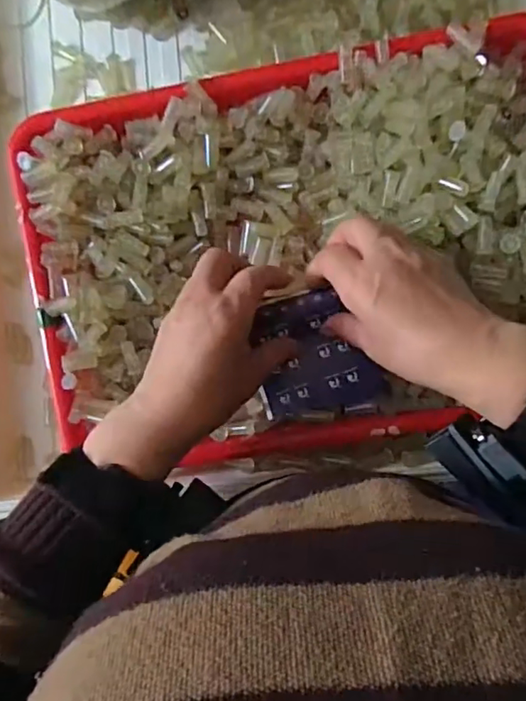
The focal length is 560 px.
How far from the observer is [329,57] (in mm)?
401

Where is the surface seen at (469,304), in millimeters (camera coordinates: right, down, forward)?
(119, -25, 321)

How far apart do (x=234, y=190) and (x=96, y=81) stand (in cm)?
15.6

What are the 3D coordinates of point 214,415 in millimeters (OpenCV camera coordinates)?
(-29, 42, 345)

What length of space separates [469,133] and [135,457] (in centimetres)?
29.8

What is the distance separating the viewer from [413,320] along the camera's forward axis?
316 millimetres

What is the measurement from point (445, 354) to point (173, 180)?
0.233 meters

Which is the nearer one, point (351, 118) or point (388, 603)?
point (388, 603)

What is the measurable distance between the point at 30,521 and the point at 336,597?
0.624ft

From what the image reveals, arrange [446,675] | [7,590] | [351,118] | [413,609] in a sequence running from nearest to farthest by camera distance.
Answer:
[446,675]
[413,609]
[7,590]
[351,118]

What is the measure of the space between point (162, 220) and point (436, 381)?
23.4 centimetres

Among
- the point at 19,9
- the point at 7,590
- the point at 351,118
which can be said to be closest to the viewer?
the point at 7,590

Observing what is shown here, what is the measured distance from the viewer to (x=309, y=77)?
1.344ft

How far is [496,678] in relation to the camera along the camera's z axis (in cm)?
16.5

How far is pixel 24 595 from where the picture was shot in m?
0.285

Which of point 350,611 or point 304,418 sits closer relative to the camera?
point 350,611

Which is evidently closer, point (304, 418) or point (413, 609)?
point (413, 609)

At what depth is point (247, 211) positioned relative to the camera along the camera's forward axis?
42.5cm

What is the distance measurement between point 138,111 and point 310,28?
0.137 meters

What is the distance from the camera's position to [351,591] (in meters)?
0.200

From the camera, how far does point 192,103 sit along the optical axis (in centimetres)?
41.3

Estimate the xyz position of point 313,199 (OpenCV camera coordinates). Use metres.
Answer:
(0.038, -0.108, 0.424)

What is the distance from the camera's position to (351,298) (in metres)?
0.339
